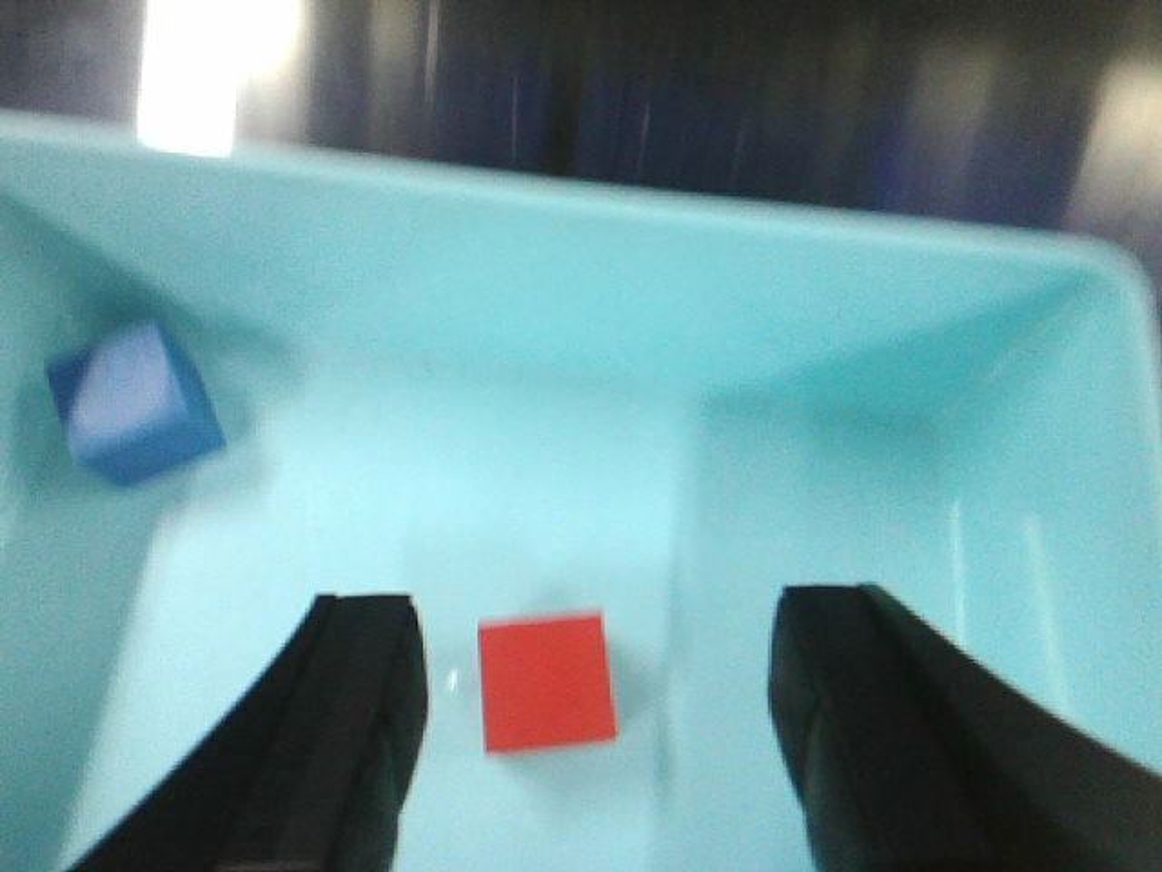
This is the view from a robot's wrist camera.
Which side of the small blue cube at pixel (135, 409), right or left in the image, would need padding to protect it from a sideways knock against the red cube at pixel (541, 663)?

right

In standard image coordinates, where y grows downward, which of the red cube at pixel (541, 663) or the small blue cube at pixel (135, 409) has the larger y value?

the red cube

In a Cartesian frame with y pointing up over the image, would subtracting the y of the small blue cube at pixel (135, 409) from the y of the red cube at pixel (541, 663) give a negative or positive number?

negative

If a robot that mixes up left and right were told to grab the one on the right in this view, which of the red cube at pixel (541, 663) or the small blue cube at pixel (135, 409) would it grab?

the small blue cube

